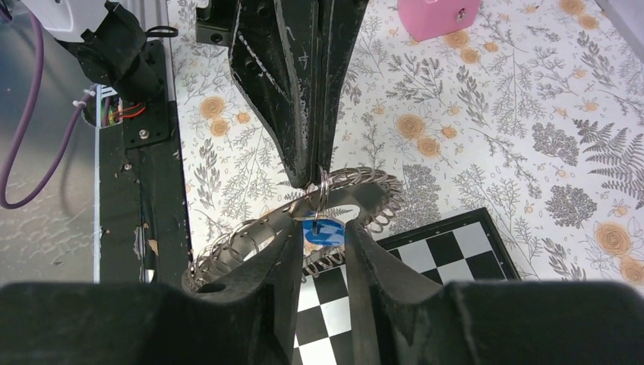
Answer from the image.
The depth of the spot at pixel (436, 93) is 19.4 inches.
The depth of the spot at pixel (470, 274) is 15.0 inches.
The depth of the spot at pixel (623, 172) is 17.0 inches.
The depth of the spot at pixel (223, 127) is 19.6 inches.
The depth of the spot at pixel (425, 232) is 15.8 inches.
The depth of the spot at pixel (603, 134) is 17.8 inches.
The direct distance between the spot at pixel (603, 134) and the spot at pixel (425, 232) works out to 11.7 inches.
